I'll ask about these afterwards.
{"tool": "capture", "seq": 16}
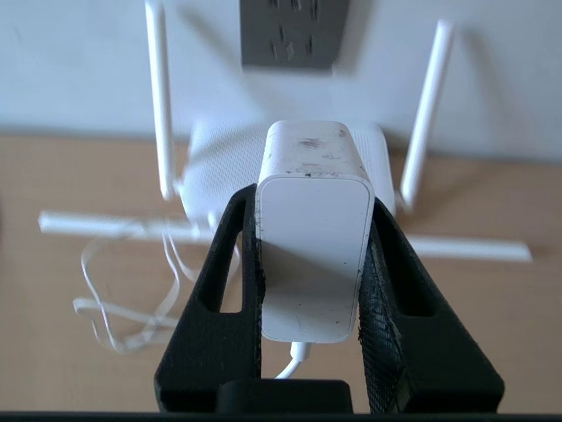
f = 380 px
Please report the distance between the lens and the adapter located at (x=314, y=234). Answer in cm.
10.3 centimetres
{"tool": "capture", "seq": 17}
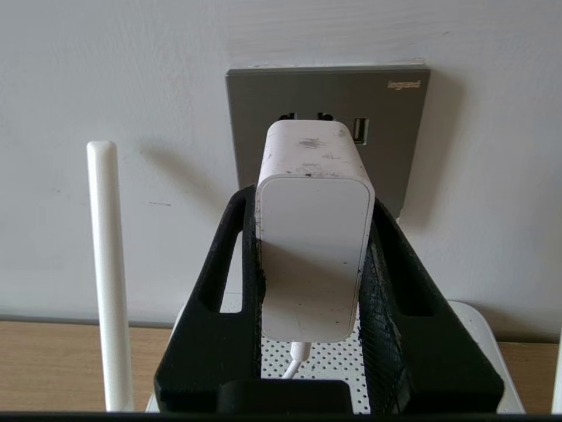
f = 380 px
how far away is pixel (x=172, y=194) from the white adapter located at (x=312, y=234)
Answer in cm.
12.6 centimetres
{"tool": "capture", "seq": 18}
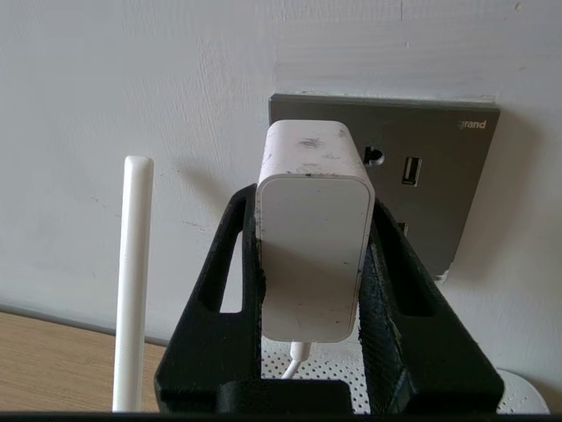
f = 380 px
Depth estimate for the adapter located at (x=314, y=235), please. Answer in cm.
10.1 centimetres
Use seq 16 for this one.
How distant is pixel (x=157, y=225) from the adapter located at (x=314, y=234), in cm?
29.5 centimetres
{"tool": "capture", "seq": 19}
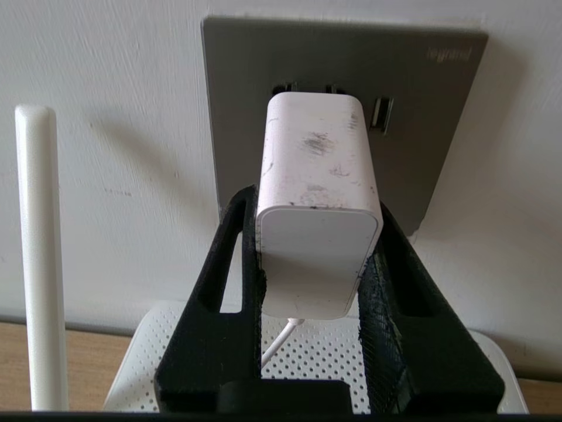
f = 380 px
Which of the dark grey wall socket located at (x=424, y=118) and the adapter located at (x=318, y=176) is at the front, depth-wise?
the adapter
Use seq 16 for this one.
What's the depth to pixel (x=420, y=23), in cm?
30.1 centimetres
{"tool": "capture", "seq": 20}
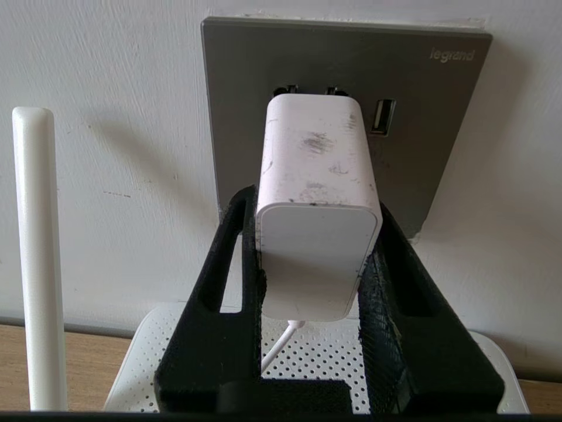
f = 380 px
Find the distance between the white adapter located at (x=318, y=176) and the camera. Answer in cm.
9.2 centimetres
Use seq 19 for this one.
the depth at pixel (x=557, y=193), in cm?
14.2 centimetres
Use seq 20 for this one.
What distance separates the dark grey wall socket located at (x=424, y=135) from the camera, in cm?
12.4 centimetres
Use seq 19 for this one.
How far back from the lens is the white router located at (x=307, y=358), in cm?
19.5 centimetres
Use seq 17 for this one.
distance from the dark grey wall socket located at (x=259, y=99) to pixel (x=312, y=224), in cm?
8.0 centimetres
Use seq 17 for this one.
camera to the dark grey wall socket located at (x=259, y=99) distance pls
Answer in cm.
15.9 centimetres
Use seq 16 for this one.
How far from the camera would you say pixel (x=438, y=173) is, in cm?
43.6 centimetres
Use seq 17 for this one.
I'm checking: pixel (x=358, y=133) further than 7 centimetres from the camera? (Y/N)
Y
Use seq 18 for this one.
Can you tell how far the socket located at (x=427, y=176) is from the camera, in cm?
14.9 centimetres
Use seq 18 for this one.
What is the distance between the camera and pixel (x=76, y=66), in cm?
16.8 centimetres
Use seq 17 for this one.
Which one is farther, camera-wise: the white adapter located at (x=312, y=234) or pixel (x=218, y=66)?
pixel (x=218, y=66)
